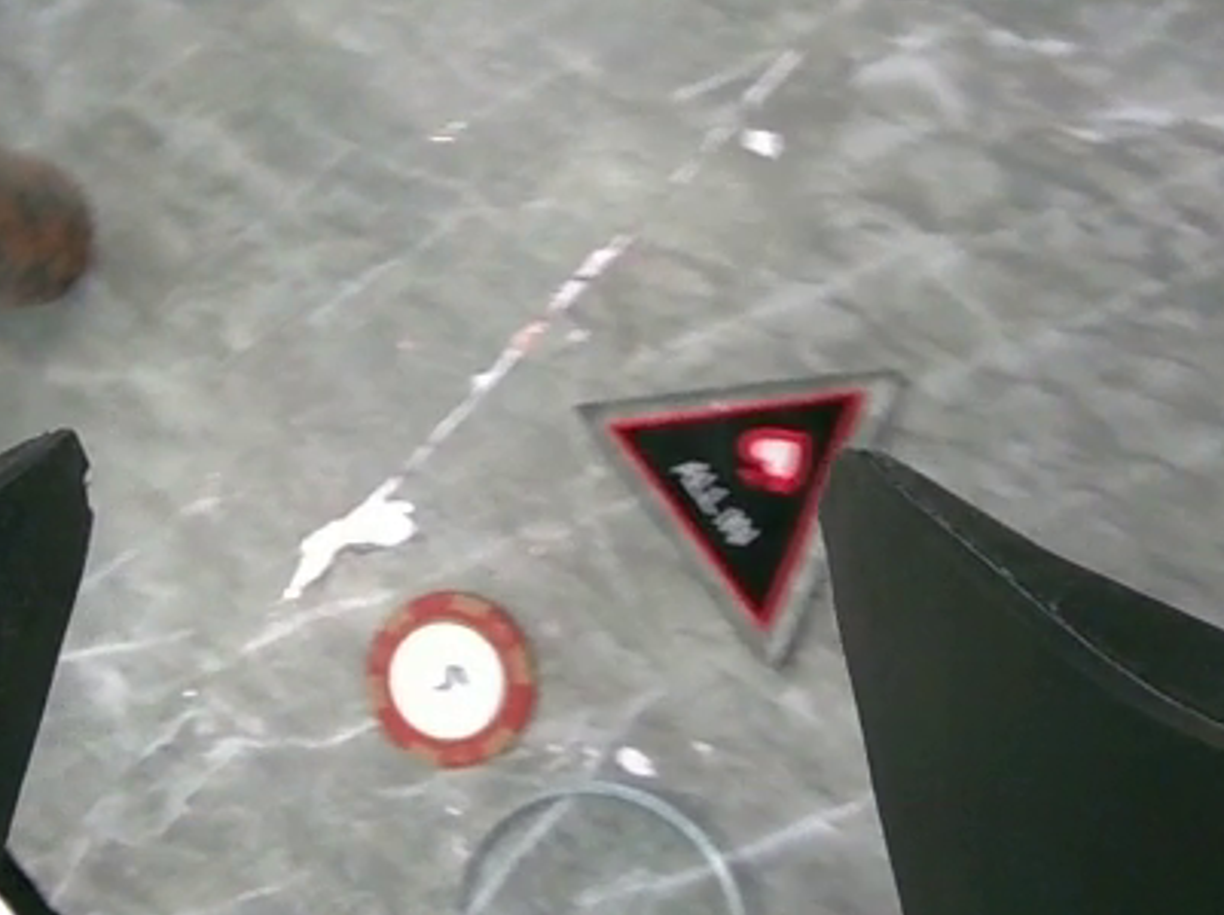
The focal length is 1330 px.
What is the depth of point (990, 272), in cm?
28.8
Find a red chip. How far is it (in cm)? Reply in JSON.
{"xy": [453, 678], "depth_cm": 30.6}
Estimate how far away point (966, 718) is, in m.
0.103
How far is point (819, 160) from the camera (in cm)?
29.9
